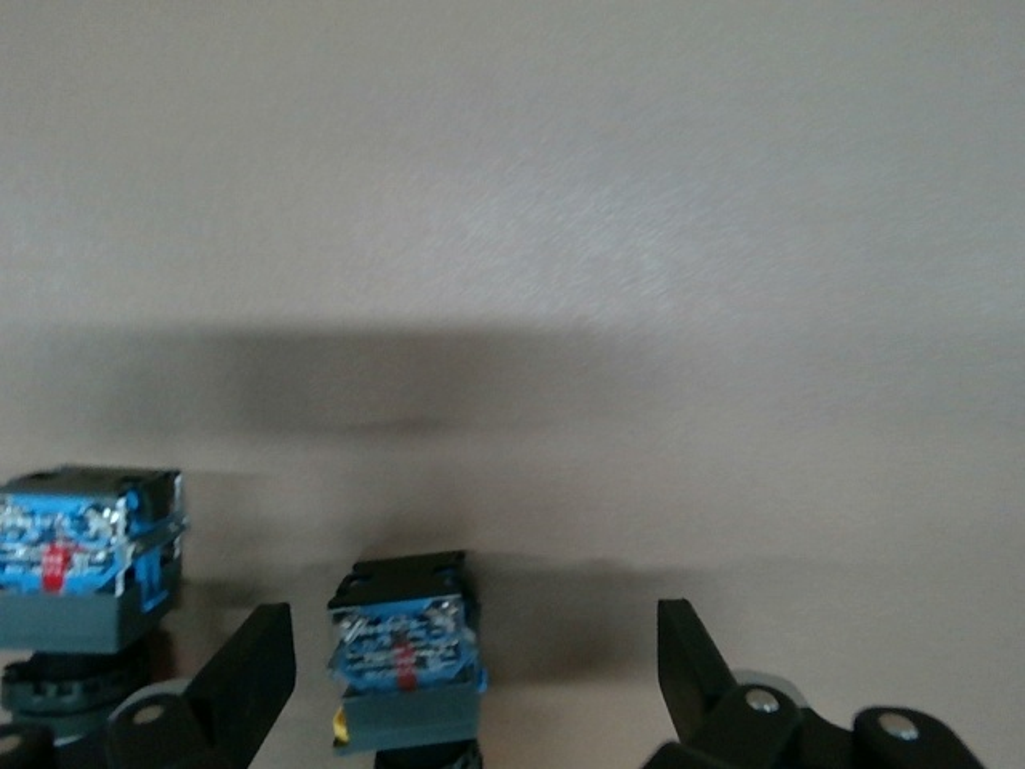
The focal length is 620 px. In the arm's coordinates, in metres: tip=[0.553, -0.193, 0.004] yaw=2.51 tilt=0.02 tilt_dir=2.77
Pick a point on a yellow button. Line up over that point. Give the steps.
Yellow button: pixel (340, 726)
Spot straight below the gripper: (475, 612)
Gap right in the image ~ -0.036 m
Gap up in the image ~ -0.029 m
Image right, in the arm's axes = (cos(yaw), sin(yaw)) = (cos(2.51), sin(2.51)) = (-0.807, 0.590)
Image up, in the arm's axes = (-sin(yaw), cos(yaw)) = (-0.590, -0.807)
Move = gap right * image right + gap up * image up = -0.036 * (-0.807, 0.590) + (-0.029) * (-0.590, -0.807) = (0.046, 0.002) m
New position = tip + move = (0.553, -0.193) + (0.046, 0.002) = (0.599, -0.191) m
Distance to move = sqrt(0.046**2 + 0.002**2) = 0.046 m
Already lined up (within 0.02 m)? 0.046 >= 0.02, so no
